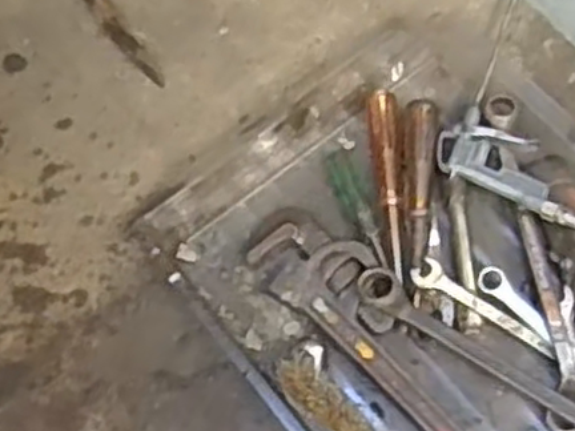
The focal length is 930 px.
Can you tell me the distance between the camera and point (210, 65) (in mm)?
842

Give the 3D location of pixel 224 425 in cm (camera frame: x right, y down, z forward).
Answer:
(-4.5, 15.7, 71.9)

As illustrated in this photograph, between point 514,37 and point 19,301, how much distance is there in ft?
1.558

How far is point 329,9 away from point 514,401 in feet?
1.273

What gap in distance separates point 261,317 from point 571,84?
0.336 m

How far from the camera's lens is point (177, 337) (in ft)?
2.464

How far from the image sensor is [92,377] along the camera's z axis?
0.746m

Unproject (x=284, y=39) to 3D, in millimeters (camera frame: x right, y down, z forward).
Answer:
(-1, -160, 845)

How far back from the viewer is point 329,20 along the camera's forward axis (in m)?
0.847

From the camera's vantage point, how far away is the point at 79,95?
85.1cm

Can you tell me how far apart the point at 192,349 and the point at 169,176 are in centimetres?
15.3

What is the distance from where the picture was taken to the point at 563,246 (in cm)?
69.9

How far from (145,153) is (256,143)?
0.110 meters

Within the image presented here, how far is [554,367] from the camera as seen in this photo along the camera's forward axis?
2.240 ft

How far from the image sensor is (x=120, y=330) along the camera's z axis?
75.8 cm

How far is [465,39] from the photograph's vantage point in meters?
0.812

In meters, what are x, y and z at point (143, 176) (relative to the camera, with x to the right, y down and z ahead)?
(-0.120, -0.034, 0.811)
